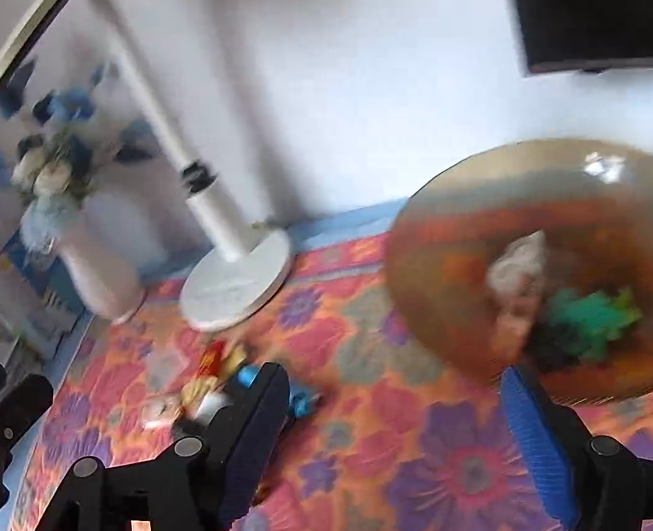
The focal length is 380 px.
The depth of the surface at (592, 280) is 26.1 centimetres.
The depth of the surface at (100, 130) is 44.5 centimetres.
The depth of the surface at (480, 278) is 31.1 centimetres.
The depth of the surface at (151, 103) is 35.0 centimetres.
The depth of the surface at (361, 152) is 44.2 centimetres.
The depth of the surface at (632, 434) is 16.3 centimetres.
